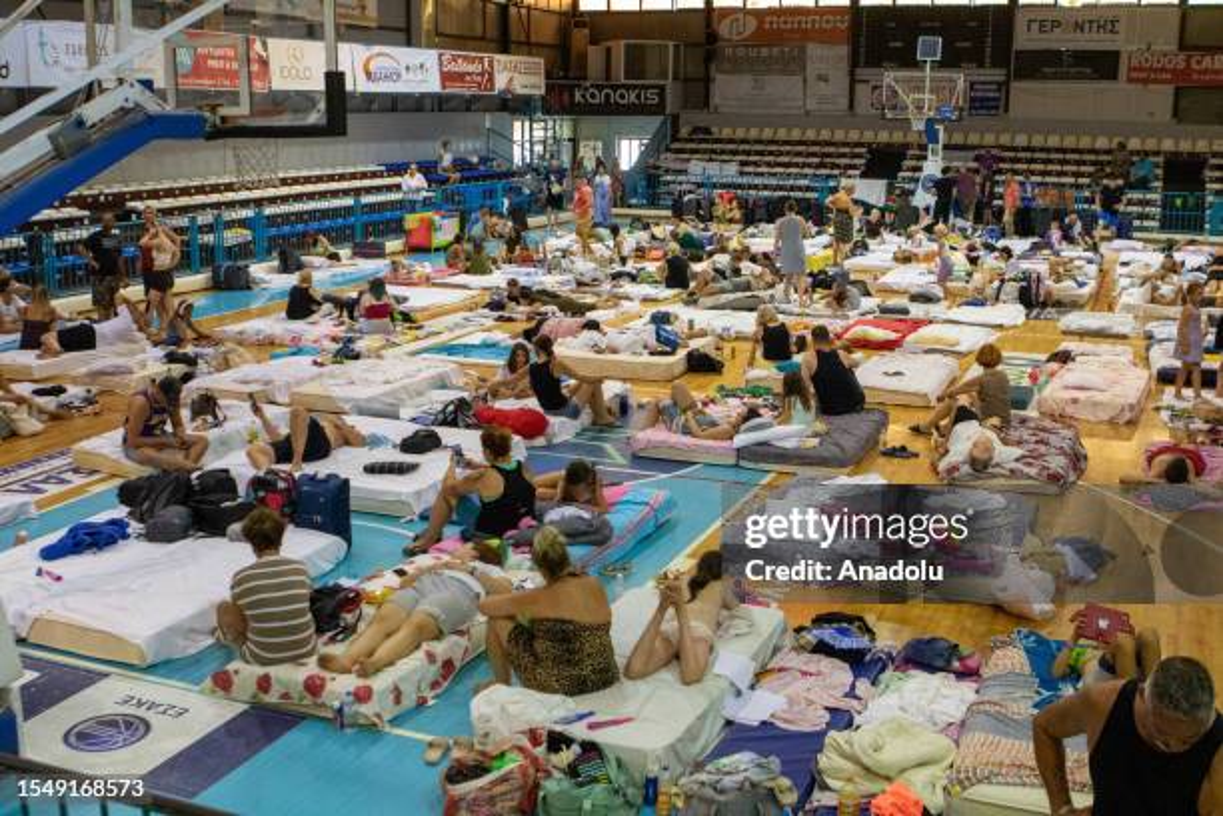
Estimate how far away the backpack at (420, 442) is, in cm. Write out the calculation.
Endpoints: (399, 448), (441, 438)
True size ~ 38.5 cm
Size in pixels = sqrt((441 - 399)**2 + (448 - 438)**2) = 43 px
Focal length ~ 1330 px
Depth = focal length * true size / size in pixels = 1330 * 38.5 / 43 = 1190.8 cm
